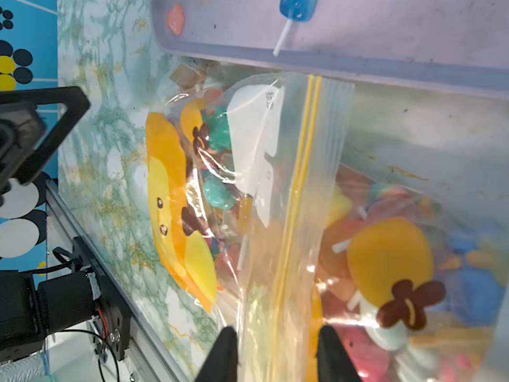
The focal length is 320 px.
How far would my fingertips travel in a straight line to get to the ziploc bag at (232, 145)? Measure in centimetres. About 9.3 cm straight-line.
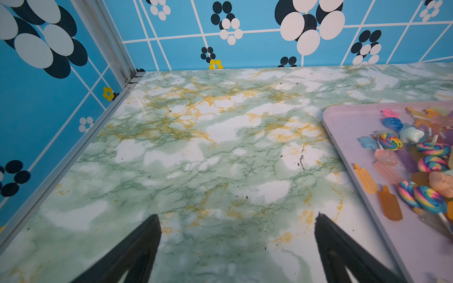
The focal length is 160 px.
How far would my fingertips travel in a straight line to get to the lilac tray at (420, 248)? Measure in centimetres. About 18.9 cm straight-line.
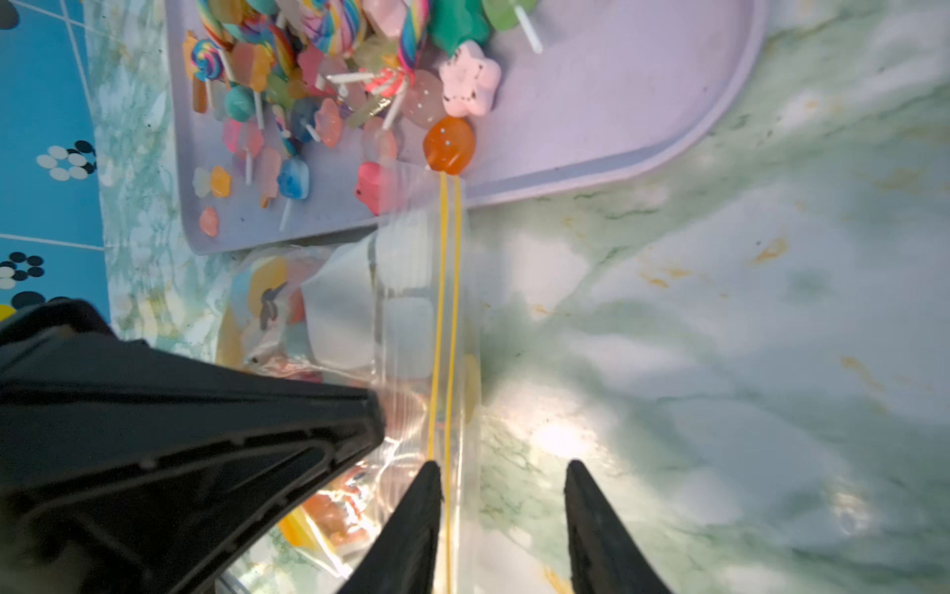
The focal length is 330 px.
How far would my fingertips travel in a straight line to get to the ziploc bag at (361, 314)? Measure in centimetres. About 7.0 cm straight-line.
